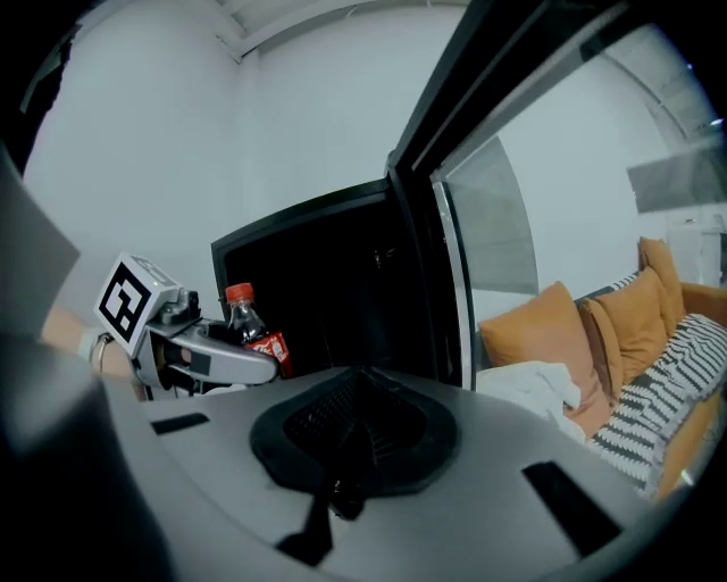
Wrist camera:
- The spot at pixel x=482, y=165 — depth? Answer in a sentence.
- The depth is 9.5 centimetres.
- Judging by depth only, is the spot at pixel x=328, y=200 nearer to the viewer than the spot at pixel x=376, y=168?
- Yes
- how far behind the spot at pixel x=460, y=223, depth-wise, is the spot at pixel x=359, y=163? Tell me briefly.
- 39.8 centimetres behind.
